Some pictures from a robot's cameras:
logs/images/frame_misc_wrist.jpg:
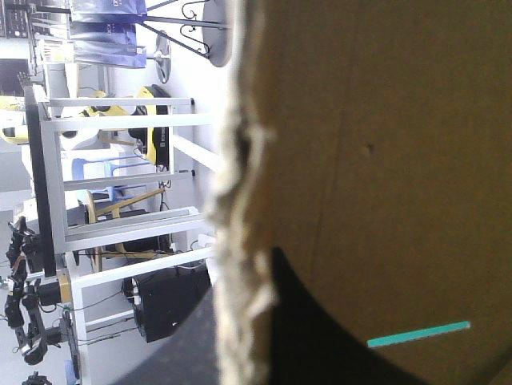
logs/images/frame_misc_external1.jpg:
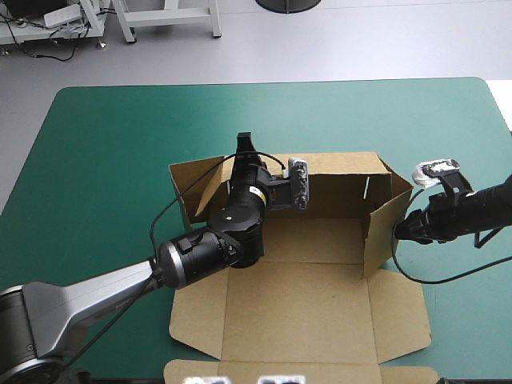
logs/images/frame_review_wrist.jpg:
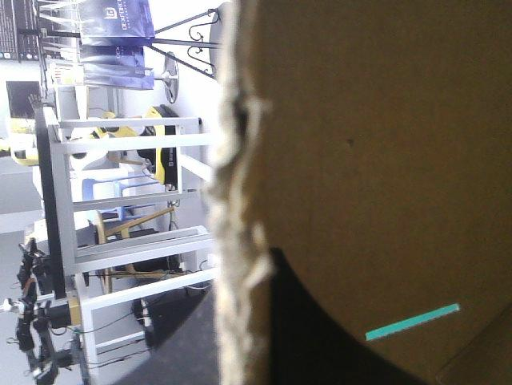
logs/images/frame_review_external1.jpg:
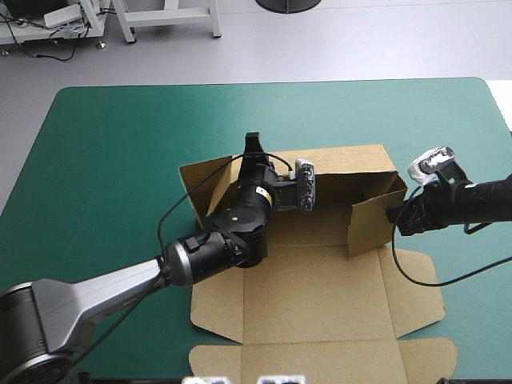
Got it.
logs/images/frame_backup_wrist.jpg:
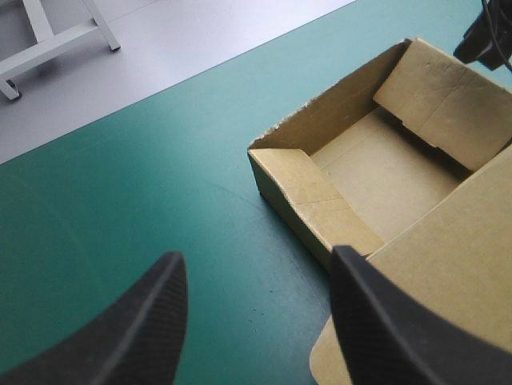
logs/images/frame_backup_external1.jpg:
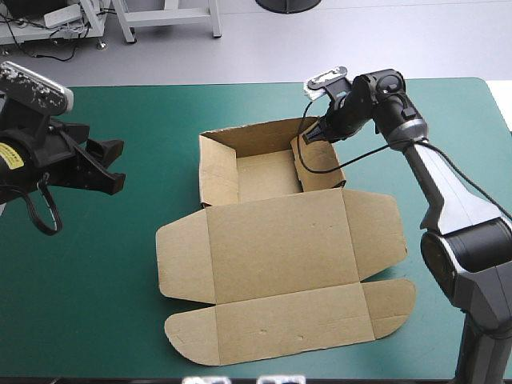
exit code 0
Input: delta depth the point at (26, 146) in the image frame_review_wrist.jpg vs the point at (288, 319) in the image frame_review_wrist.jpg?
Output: 2.04 m
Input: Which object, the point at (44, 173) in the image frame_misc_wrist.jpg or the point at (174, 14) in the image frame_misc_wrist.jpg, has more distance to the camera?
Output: the point at (174, 14) in the image frame_misc_wrist.jpg
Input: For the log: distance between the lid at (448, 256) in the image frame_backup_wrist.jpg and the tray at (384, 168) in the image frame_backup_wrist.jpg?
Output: 0.19 m
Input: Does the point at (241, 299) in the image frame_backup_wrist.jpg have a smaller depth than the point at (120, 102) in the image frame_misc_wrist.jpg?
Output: yes
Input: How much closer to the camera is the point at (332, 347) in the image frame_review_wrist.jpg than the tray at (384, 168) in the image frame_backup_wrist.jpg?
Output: 0.49 m
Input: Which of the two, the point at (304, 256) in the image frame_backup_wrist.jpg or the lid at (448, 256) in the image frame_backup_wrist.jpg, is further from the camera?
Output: the point at (304, 256) in the image frame_backup_wrist.jpg
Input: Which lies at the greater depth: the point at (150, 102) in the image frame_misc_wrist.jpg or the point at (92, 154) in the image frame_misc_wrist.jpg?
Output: the point at (92, 154) in the image frame_misc_wrist.jpg
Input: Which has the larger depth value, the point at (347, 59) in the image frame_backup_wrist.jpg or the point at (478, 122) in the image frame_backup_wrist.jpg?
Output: the point at (347, 59) in the image frame_backup_wrist.jpg
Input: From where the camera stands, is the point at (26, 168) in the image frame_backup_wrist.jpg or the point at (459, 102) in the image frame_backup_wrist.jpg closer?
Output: the point at (459, 102) in the image frame_backup_wrist.jpg
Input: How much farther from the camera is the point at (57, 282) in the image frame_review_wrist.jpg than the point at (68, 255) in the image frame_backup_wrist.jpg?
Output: 1.32 m
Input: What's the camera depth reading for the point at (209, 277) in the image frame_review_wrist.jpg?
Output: 2.18 m
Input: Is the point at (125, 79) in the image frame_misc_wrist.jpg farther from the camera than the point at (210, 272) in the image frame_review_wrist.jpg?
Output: yes
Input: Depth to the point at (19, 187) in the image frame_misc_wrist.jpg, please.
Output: 3.64 m
